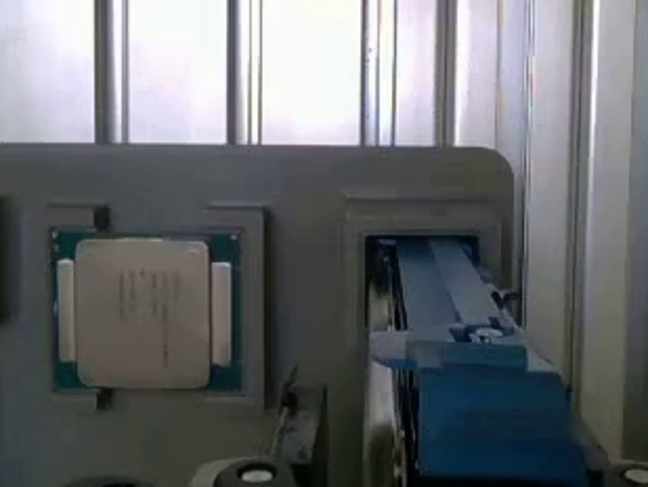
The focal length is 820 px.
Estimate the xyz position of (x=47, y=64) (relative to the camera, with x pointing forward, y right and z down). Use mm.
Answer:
(243, -82, -53)

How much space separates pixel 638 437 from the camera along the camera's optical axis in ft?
0.822

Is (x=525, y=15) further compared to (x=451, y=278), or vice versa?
(x=525, y=15)

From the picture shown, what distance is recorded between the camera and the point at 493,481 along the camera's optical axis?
0.323ft

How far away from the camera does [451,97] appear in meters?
0.238

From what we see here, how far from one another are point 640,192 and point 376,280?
9.1cm

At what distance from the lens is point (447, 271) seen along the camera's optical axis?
0.538 ft

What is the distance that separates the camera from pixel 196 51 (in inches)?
9.44

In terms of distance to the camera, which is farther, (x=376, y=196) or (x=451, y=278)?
(x=376, y=196)

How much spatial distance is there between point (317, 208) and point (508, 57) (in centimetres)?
7.2

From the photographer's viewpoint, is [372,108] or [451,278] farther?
[372,108]

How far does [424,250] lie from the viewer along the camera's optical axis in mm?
183

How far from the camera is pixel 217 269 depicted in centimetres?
22.6

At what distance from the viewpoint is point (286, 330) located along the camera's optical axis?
0.792 ft

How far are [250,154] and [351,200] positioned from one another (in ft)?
0.105

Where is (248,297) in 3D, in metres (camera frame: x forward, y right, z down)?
(0.231, -0.021, 0.014)

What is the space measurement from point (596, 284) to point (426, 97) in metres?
0.076

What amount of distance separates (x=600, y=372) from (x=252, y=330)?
0.105 metres

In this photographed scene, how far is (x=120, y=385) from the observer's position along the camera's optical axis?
9.22 inches

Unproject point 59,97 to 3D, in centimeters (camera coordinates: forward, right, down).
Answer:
(24.4, -7.8, -4.3)

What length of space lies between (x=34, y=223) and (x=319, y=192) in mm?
82
